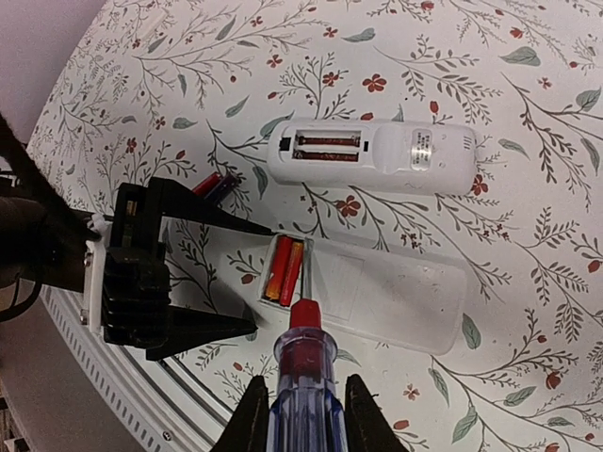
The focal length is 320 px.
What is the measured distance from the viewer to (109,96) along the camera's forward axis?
1.121ft

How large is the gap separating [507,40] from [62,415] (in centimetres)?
66.2

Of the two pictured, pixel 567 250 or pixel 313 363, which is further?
pixel 567 250

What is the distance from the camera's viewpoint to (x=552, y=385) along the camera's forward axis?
149 millimetres

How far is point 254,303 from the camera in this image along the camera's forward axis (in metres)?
0.230

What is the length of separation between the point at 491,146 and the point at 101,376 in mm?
426

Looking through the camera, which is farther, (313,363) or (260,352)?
(260,352)

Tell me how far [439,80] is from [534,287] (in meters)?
0.157

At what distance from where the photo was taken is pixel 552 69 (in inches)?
6.76

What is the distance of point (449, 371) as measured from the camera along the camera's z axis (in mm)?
177

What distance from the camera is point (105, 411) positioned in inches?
10.88

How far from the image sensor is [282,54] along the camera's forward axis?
25.3cm

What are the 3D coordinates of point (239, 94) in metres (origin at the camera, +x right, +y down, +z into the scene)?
(-0.055, -0.113, 0.262)

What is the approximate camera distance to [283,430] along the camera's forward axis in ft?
0.210

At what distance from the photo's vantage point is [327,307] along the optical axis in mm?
198

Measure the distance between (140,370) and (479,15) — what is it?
0.437 meters

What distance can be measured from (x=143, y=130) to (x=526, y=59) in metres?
0.359

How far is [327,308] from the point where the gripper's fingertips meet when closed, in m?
0.105

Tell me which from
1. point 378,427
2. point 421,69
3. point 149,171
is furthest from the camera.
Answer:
point 149,171

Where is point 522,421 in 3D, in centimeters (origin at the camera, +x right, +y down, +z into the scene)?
(14.6, 13.1, 15.2)

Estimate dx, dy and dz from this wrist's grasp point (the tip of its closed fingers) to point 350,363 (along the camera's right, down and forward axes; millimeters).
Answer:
(30, 41, 106)

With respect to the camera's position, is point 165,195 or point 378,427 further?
point 165,195

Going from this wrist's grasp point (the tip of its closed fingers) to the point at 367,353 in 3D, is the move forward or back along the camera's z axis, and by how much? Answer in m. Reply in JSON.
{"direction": "forward", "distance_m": 0.104}

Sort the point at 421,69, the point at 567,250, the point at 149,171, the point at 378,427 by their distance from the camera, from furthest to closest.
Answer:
the point at 149,171 > the point at 421,69 > the point at 567,250 > the point at 378,427

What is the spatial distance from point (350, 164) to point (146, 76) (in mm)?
277

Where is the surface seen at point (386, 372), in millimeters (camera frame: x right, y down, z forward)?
(55, 97, 191)

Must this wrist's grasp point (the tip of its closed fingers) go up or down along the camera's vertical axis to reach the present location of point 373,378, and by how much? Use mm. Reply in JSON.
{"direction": "down", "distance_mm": 49}
